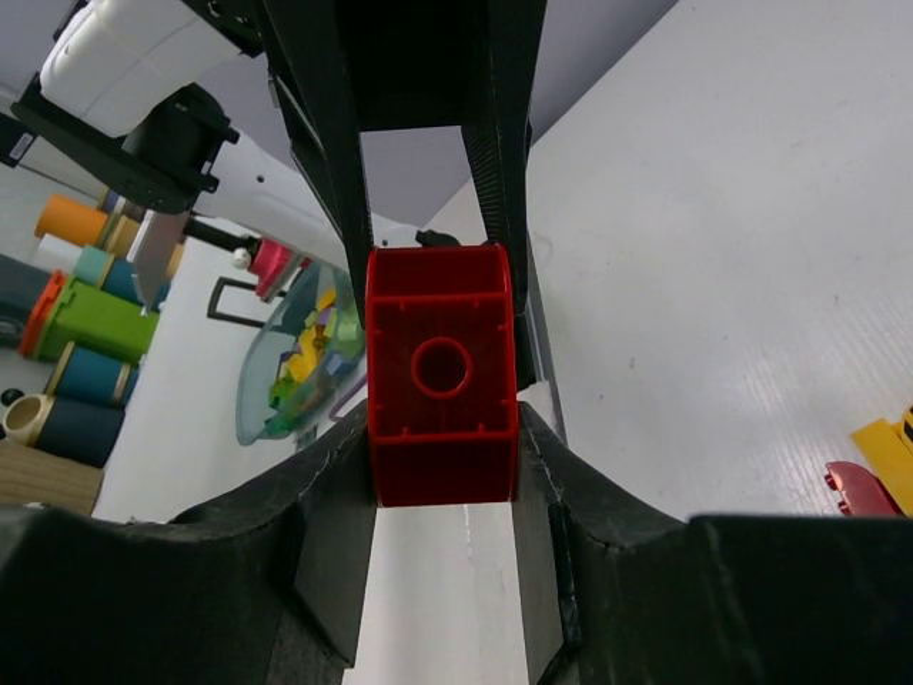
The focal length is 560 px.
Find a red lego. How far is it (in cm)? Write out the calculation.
Position in the image: (438, 310)
Opposite edges: (437, 247), (445, 502)
Size in pixels = √((445 - 437)² + (502 - 247)²) = 255 px
Actual size ≈ 5.9 cm
Distance from the camera = focal length · actual size / size in pixels = 560 · 5.9 / 255 = 13.0 cm
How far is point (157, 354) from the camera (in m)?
2.36
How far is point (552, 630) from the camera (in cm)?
6.8
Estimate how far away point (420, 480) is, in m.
0.12
